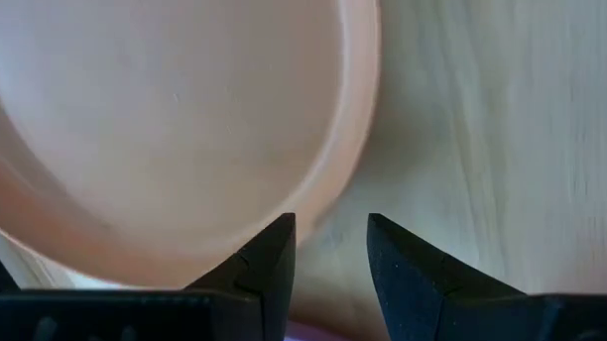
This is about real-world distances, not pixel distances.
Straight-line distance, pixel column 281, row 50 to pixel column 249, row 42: 1.2cm.
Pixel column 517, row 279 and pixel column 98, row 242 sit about 19.1cm from each other.
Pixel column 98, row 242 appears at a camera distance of 15.3cm.
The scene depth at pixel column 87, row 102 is 13.6cm.
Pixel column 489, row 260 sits 13.4cm from the camera.
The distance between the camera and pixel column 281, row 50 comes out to 11.7cm.
